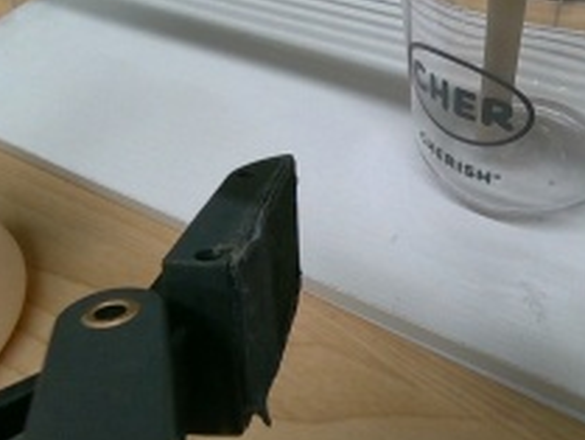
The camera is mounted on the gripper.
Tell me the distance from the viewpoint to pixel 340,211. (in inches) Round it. Approximately 8 inches.
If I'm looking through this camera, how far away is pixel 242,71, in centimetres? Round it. Pixel 242,71 sits about 26 centimetres away.
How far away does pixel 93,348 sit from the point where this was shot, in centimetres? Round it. Pixel 93,348 sits about 7 centimetres away.
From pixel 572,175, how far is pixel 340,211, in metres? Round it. Roughly 0.07 metres in a straight line.
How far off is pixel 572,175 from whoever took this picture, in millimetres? Pixel 572,175 sits about 159 millimetres away.
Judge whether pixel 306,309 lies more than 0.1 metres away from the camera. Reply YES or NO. YES
